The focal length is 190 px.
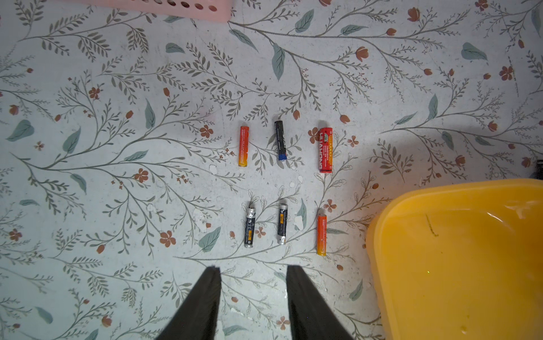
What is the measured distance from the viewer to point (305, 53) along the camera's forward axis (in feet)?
0.743

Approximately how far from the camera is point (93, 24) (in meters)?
0.226

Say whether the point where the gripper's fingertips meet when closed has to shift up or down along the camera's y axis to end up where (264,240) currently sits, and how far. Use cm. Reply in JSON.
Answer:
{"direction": "down", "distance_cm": 3.0}

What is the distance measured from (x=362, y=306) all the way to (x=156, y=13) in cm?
40.5

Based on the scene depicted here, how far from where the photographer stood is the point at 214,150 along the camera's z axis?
0.745 ft

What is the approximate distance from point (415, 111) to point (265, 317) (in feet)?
0.945

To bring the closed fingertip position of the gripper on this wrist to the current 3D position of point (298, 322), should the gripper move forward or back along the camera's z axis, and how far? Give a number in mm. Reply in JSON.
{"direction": "back", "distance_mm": 25}

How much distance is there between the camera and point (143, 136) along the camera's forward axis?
0.744 feet

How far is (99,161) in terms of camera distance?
0.227m

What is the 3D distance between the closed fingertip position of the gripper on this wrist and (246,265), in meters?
0.143

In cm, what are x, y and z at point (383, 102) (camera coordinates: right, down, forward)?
(14.8, -7.3, 22.6)

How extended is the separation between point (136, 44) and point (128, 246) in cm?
22.5

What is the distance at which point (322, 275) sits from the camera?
226 millimetres

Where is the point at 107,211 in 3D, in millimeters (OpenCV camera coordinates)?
(-180, 48, 227)

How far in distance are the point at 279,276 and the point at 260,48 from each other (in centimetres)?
25.4

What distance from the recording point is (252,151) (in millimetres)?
227

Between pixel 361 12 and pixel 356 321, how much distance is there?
342 mm

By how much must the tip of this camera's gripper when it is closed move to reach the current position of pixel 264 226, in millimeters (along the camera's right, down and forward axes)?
(7, 14, 131)

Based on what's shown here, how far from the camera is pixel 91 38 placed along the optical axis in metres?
0.226

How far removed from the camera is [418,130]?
0.225 m

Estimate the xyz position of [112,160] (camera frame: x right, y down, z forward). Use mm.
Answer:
(-174, -8, 227)

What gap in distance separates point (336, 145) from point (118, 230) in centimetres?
27.6
